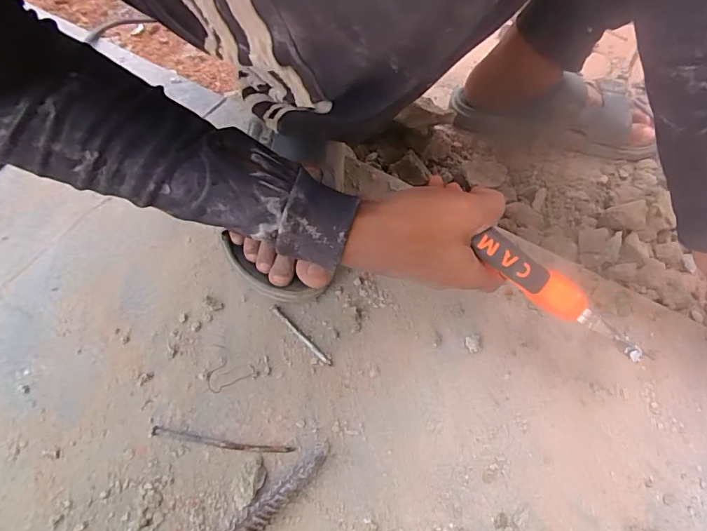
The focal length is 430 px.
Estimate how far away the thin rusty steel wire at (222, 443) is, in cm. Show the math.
Opposite edges: (150, 431), (290, 453)
Real span ≈ 10.6 cm
Span in the image = √((290 - 150)² + (453 - 431)²) = 142 px
Depth = focal length · real span / span in the image = 430 · 10.6 / 142 = 32.1 cm
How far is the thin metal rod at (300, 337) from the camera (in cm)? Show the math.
Opposite edges: (272, 306), (331, 366)
Real span ≈ 7.1 cm
Span in the image = √((331 - 272)² + (366 - 306)²) = 84 px
Depth = focal length · real span / span in the image = 430 · 7.1 / 84 = 36.3 cm
